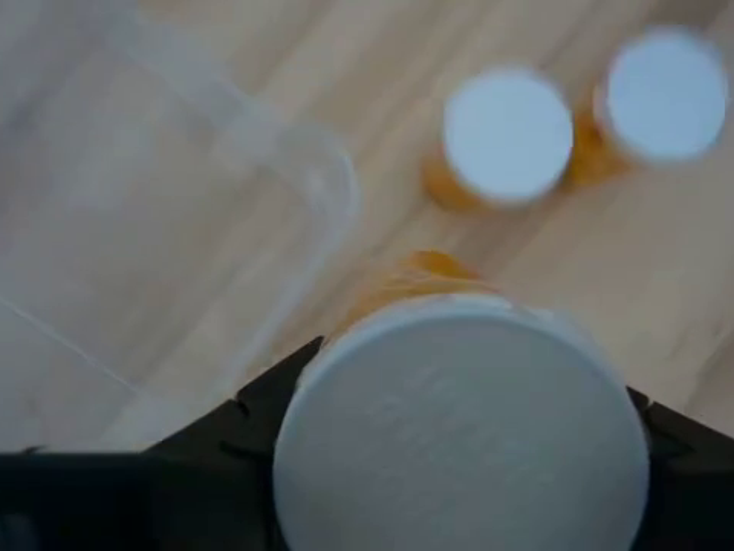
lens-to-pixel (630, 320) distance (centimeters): 23.6
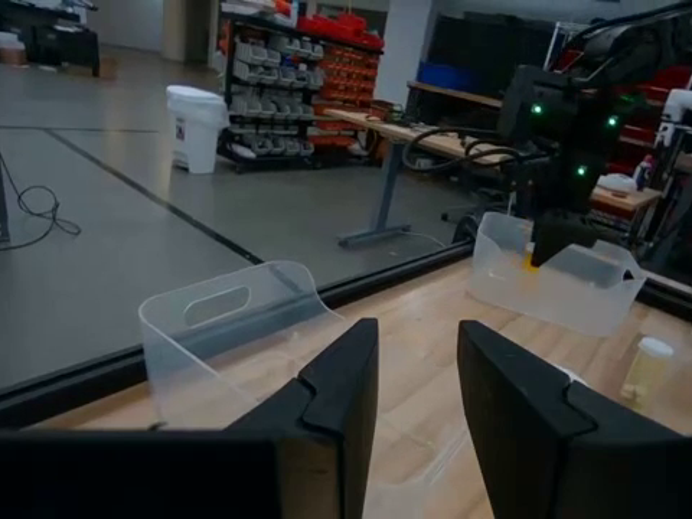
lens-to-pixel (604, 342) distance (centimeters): 51.5
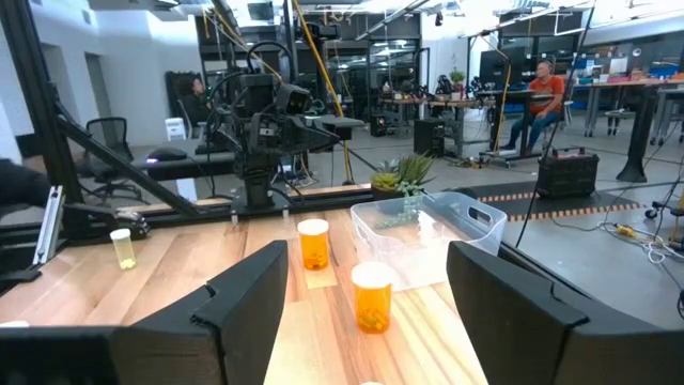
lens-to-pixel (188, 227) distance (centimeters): 70.6
